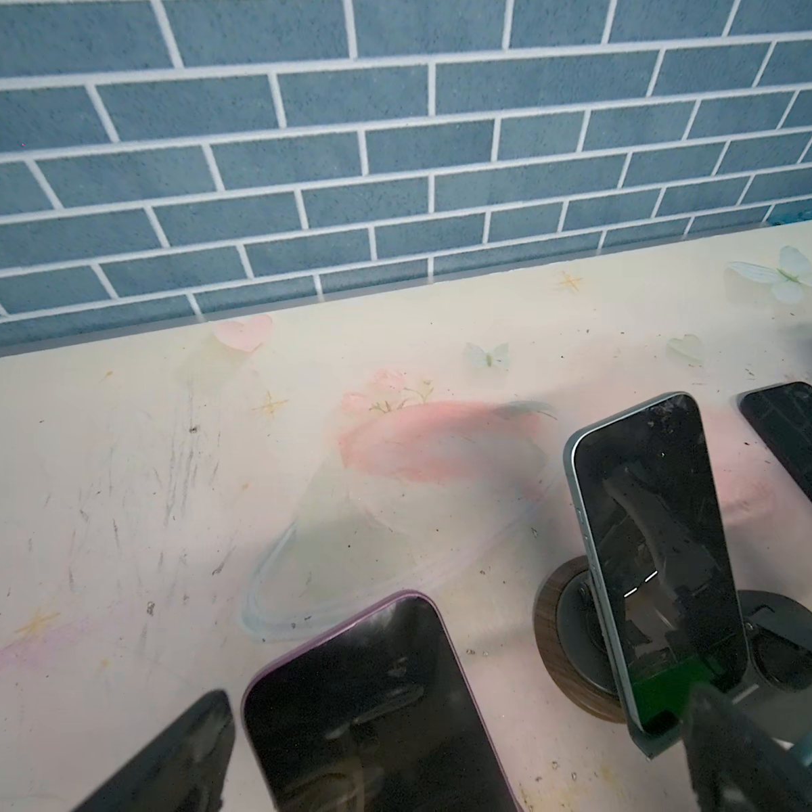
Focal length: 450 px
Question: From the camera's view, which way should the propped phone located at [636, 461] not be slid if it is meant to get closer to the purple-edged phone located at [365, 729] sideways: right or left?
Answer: right

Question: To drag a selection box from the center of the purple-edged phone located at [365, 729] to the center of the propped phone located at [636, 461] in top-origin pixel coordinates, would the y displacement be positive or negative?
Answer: negative

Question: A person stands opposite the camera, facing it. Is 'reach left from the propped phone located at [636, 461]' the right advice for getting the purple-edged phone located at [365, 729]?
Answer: no

